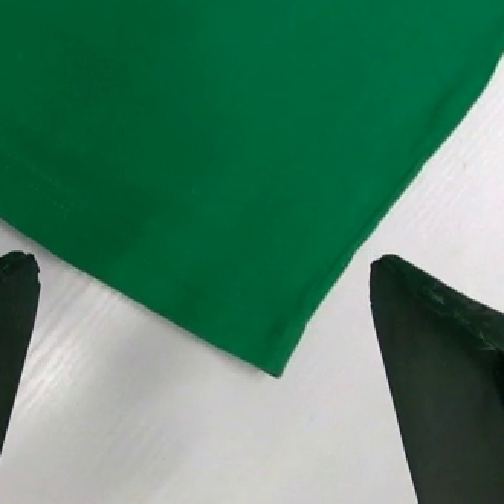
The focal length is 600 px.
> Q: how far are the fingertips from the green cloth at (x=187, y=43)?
roughly 0.092 meters
